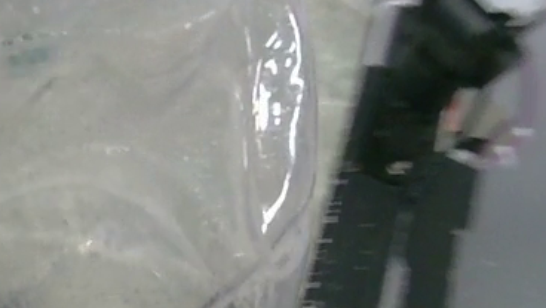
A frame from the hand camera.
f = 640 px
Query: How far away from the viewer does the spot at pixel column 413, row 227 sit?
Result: Somewhere near 569 mm.
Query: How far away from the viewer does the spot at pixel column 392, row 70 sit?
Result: Somewhere near 614 mm.
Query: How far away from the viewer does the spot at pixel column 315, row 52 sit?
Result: Somewhere near 638 mm.
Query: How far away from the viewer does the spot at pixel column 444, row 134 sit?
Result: Somewhere near 631 mm.
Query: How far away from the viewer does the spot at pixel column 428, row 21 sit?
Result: Somewhere near 534 mm.
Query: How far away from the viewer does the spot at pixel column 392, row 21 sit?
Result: Somewhere near 688 mm.
